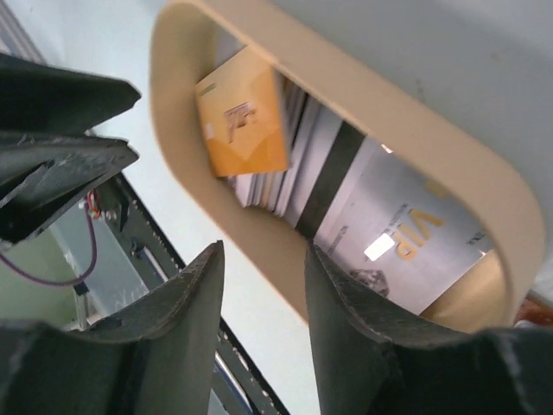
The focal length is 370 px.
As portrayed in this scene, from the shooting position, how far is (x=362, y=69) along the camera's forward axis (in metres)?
0.141

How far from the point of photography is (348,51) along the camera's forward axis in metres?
0.155

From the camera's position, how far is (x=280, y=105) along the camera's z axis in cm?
14.7

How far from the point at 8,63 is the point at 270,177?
0.136 m

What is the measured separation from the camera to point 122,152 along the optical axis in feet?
0.558

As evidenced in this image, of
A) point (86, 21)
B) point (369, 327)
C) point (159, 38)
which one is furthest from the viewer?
point (86, 21)

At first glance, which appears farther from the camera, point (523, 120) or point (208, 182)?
point (208, 182)

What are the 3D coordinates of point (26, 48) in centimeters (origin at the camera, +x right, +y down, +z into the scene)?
(-33.6, -21.3, 48.7)

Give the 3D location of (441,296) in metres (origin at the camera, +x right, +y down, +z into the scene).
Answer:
(0.066, 0.036, 0.151)

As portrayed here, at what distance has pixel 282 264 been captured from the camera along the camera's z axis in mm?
191

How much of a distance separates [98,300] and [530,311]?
799mm

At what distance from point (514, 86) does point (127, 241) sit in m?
0.442

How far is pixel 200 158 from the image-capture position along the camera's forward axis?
22.4 centimetres

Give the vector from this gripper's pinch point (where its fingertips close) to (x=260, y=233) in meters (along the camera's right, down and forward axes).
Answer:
(-0.003, -0.003, 0.051)

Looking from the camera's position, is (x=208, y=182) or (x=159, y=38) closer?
(x=159, y=38)

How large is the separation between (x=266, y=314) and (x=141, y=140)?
191 mm

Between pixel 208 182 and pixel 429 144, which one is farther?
pixel 208 182

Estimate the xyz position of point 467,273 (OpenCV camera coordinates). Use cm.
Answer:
(7.0, 2.5, 13.9)

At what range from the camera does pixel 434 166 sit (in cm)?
10.7

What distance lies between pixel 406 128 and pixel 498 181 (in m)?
0.031

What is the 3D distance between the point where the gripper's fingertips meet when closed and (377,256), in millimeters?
53

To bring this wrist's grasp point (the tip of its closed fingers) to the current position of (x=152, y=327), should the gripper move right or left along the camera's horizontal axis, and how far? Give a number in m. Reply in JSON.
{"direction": "left", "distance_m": 0.018}

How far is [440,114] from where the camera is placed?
0.138 metres

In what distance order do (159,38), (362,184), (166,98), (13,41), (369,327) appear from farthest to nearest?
(13,41)
(166,98)
(159,38)
(362,184)
(369,327)

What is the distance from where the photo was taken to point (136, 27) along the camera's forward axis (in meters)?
0.267

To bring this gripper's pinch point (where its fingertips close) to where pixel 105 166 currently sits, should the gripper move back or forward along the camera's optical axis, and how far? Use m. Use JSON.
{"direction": "forward", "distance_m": 0.025}

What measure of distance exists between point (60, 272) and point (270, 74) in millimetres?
1776
